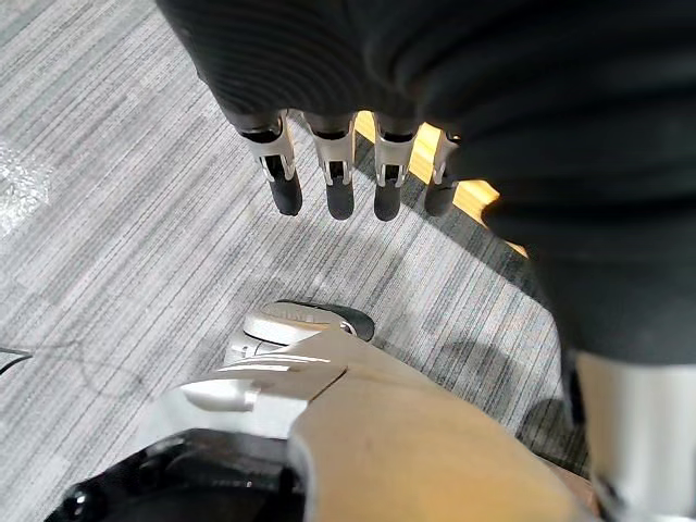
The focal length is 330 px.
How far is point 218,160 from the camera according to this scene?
1.853 ft

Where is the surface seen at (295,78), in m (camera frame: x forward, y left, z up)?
(0.073, 0.014, 0.043)

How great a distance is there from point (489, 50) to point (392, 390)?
5.32 inches

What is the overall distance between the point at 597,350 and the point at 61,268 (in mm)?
668

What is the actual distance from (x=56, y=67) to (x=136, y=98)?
0.466 ft

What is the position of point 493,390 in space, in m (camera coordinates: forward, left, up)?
(0.587, -0.240, -0.213)

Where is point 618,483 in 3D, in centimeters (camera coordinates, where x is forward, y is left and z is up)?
(7.9, -6.3, -5.1)

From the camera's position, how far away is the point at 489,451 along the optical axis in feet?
0.407

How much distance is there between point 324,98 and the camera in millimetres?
78

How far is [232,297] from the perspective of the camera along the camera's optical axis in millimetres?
533

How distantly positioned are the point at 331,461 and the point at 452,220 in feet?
1.885

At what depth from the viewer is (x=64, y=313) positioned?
19.45 inches

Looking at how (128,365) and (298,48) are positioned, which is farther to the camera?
(128,365)

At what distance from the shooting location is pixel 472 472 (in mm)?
112

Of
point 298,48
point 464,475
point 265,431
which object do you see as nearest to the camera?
point 298,48

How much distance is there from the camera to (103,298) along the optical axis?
19.84 inches

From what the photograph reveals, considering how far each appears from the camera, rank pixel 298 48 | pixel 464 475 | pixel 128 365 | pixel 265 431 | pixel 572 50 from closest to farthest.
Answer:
pixel 572 50 < pixel 298 48 < pixel 265 431 < pixel 464 475 < pixel 128 365

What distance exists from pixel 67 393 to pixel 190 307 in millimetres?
202

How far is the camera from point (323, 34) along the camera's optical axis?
0.061 meters

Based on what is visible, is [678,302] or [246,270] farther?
[246,270]

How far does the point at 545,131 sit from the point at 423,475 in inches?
4.09

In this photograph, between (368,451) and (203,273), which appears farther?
(203,273)

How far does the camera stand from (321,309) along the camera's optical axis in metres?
0.532
